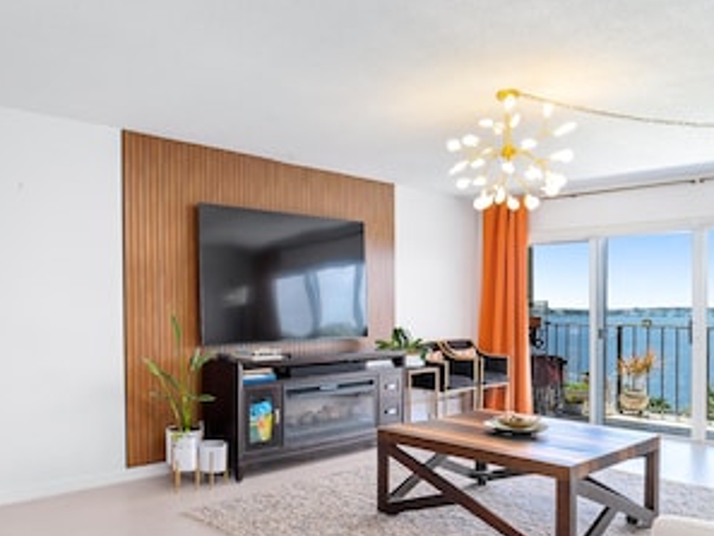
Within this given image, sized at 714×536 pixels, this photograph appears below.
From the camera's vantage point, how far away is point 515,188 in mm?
6460

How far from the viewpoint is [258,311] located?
15.8 feet

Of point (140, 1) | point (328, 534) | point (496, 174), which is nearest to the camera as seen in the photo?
point (140, 1)

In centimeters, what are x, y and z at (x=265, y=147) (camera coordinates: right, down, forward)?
(-73, -89, 482)

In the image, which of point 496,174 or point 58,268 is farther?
point 496,174

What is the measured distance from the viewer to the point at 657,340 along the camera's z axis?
6614 millimetres

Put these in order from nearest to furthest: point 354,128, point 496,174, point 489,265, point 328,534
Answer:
1. point 328,534
2. point 354,128
3. point 496,174
4. point 489,265

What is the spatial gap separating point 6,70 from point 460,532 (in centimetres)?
330

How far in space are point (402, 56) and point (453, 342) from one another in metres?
4.17

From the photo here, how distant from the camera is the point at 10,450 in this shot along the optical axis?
338 centimetres

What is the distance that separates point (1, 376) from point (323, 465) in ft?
7.74

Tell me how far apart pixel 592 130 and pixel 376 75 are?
6.05ft

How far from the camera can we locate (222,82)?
3.40 m

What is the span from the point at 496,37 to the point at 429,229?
12.7 feet

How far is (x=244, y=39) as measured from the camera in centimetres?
288

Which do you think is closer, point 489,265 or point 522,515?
point 522,515

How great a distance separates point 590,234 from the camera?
265 inches

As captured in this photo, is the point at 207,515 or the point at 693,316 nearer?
the point at 207,515

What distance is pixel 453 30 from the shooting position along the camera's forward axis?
291 centimetres

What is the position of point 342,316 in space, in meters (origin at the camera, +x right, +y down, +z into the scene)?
(-0.17, 0.44, 5.55)

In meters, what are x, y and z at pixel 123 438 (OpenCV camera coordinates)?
(-1.59, 1.16, 3.96)

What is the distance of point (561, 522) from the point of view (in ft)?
9.21

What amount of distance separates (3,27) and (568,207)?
561 cm
